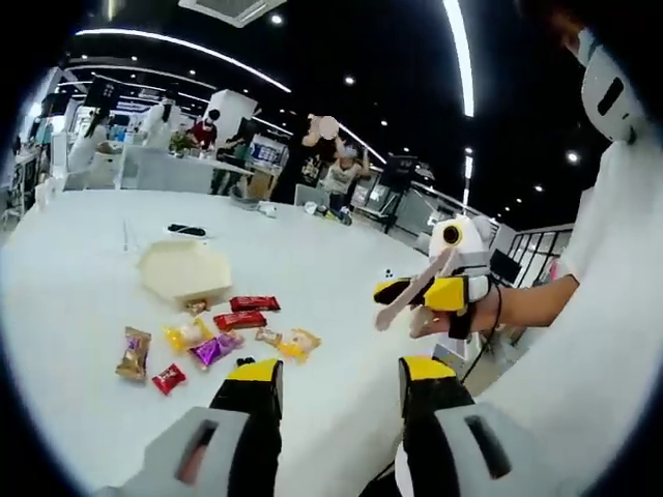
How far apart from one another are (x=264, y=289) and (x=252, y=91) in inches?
237.16

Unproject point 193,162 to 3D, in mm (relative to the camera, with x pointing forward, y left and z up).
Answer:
(906, 771, 512)

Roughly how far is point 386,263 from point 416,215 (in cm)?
502.3

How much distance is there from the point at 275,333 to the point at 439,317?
25.3 cm

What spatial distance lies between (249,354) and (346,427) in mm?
173

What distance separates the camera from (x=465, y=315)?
0.806 ft

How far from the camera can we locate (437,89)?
2217 mm

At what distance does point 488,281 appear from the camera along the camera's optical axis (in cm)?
18.7

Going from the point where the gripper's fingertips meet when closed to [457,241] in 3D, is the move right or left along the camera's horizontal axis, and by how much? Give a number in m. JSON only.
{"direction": "right", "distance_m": 0.150}

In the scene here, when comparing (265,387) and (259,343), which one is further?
(259,343)

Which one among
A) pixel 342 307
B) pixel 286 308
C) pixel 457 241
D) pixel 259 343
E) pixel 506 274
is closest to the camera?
pixel 457 241

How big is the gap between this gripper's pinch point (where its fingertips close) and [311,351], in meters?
0.245

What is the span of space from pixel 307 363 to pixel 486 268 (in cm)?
28.9

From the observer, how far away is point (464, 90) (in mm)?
1595

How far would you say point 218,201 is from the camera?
948 millimetres

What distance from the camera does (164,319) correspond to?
9.93 inches

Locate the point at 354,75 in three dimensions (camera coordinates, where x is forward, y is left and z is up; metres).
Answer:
(2.696, -0.299, 3.043)

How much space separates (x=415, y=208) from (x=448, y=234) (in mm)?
5799

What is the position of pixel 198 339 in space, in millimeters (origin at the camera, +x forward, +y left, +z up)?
(246, 193, -114)

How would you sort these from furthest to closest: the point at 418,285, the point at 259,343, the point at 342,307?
the point at 342,307 → the point at 259,343 → the point at 418,285

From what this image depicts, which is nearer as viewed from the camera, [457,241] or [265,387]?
[265,387]

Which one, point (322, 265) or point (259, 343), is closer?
point (259, 343)

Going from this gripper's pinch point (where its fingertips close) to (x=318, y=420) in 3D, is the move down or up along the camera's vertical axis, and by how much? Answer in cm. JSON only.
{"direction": "down", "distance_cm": 15.8}

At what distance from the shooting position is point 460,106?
2297 mm

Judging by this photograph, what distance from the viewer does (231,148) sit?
11.202 ft

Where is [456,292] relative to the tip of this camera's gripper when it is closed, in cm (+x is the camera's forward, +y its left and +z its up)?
(3.6, -10.1, 2.2)

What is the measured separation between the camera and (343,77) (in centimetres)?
286.3
